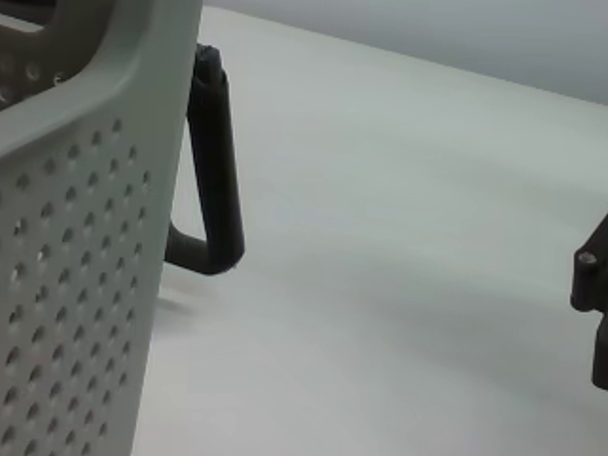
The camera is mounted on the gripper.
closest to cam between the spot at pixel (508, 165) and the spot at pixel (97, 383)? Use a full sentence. Between the spot at pixel (508, 165) and the spot at pixel (97, 383), the lens is nearest to the spot at pixel (97, 383).
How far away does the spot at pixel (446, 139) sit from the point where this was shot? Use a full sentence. From the look of it, the spot at pixel (446, 139) is 718 mm from the camera.
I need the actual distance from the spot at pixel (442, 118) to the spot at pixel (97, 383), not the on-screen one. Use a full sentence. The segment joining the spot at pixel (442, 118) and the spot at pixel (97, 383) has a length of 488 mm.
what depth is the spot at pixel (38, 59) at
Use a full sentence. The estimated depth of the spot at pixel (38, 59) from the camera is 358 mm.
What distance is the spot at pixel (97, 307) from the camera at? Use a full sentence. The spot at pixel (97, 307) has a depth from the camera of 290 mm.
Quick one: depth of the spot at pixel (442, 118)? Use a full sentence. From the lens, the spot at pixel (442, 118) is about 756 mm away.
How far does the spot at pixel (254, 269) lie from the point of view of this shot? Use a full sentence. The camera's distance to the spot at pixel (254, 269) comes out to 521 mm.
